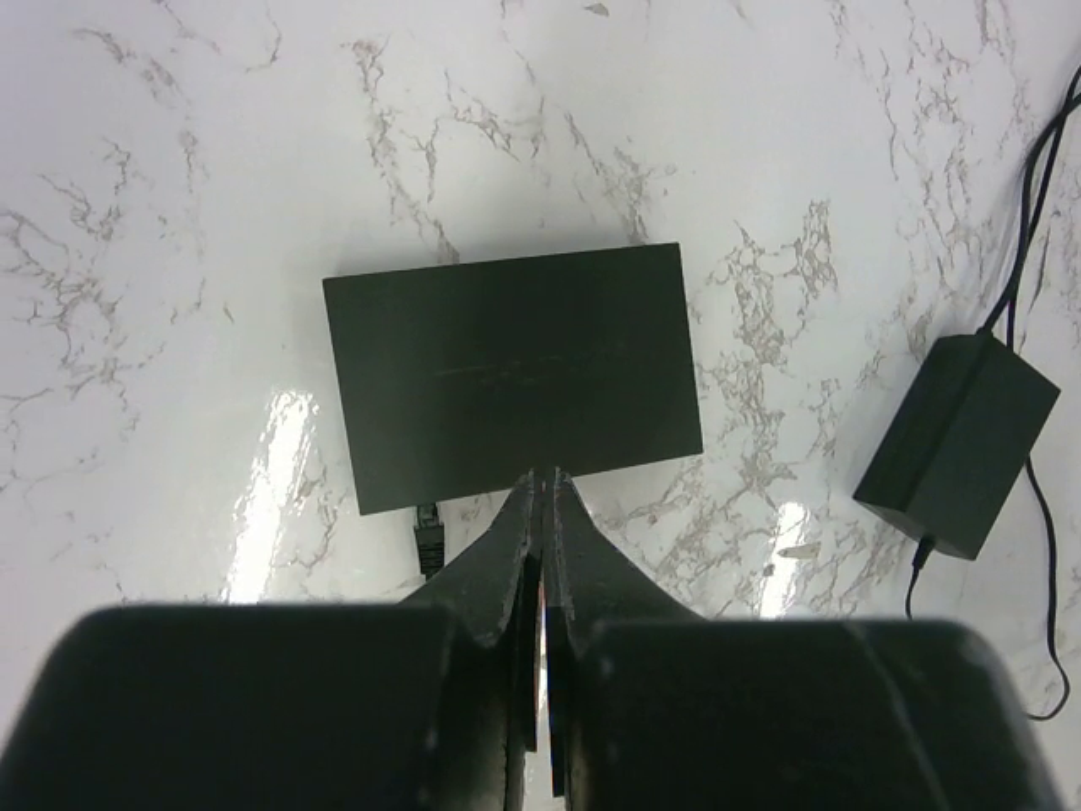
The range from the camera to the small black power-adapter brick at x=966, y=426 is 33 cm.
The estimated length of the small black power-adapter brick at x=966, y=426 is 11 cm.
